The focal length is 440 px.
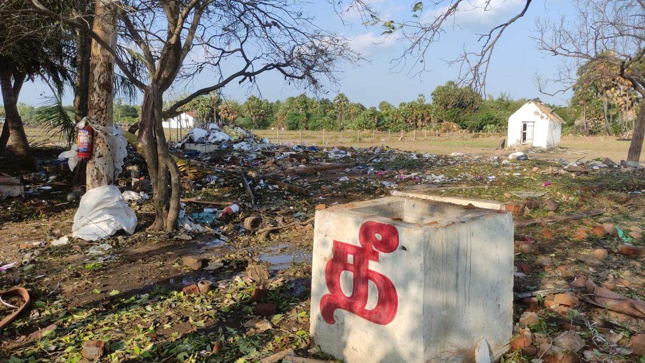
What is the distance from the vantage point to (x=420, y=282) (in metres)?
2.31

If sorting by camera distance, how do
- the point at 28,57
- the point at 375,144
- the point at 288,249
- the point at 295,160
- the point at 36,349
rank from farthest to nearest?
the point at 375,144, the point at 295,160, the point at 28,57, the point at 288,249, the point at 36,349

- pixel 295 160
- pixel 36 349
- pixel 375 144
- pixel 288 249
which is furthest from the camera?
pixel 375 144

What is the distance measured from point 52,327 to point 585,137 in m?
35.9

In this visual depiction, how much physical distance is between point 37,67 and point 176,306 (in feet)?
30.2

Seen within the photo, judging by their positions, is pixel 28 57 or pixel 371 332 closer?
pixel 371 332

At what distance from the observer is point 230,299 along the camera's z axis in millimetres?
3744

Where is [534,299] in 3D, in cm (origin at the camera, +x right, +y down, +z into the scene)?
(168, 93, 352)

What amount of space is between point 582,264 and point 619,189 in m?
6.34

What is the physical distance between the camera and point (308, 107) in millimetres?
48719

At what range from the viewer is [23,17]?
6.16 metres

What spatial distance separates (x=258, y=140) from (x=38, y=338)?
1791cm

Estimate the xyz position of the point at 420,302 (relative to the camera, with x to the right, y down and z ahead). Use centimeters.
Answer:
(51, 63, 231)

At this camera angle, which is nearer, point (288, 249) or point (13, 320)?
point (13, 320)

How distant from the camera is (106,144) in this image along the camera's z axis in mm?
6953

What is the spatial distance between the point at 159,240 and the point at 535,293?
424 cm

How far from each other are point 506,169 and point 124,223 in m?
10.8

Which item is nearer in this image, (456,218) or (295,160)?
(456,218)

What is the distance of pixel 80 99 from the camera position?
28.1 ft

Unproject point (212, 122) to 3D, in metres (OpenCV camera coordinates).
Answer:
(-5.46, -2.90, 21.94)

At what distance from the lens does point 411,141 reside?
33875 mm

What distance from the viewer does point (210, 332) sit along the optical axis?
318 centimetres

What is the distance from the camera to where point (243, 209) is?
7.56 m
